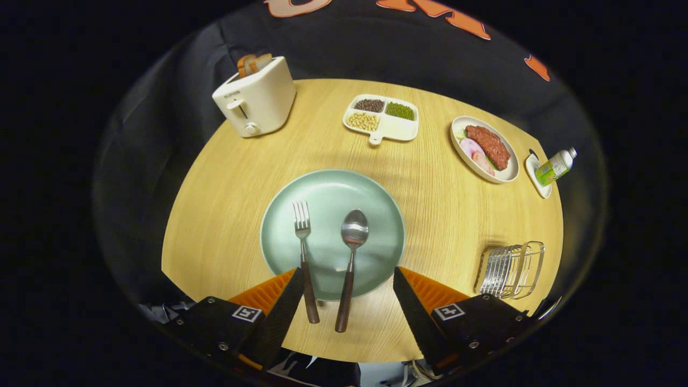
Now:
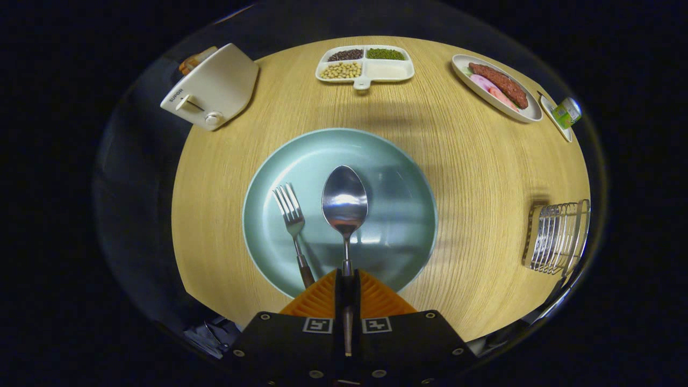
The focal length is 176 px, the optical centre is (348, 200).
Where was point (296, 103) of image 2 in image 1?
[323, 140]
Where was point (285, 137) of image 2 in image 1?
[308, 166]
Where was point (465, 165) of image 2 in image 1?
[433, 212]
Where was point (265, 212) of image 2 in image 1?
[280, 217]
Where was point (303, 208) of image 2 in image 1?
[312, 221]
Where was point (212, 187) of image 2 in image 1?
[232, 186]
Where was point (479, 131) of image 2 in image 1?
[452, 188]
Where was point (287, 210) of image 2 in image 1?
[298, 220]
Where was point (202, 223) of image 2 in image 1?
[211, 213]
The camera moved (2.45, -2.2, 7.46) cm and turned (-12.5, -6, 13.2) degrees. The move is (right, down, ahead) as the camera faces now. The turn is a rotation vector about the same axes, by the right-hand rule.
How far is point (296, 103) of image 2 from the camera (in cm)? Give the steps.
In image 1: (323, 140)
Lens distortion: too large to triangulate
Depth by eye: about 22.9 cm
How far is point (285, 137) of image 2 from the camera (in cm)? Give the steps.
In image 1: (308, 166)
Lens distortion: too large to triangulate
Depth by eye: about 21.9 cm
